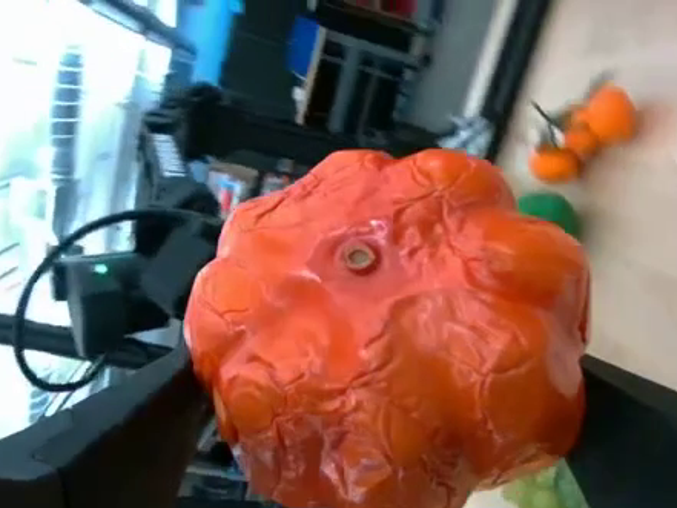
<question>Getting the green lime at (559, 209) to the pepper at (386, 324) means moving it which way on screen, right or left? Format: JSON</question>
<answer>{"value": "left"}</answer>
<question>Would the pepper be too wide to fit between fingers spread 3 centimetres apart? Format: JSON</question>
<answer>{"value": true}</answer>
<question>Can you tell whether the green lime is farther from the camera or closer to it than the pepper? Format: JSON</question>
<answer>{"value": "farther"}</answer>
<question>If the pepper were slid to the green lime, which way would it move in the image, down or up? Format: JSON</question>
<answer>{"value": "up"}</answer>
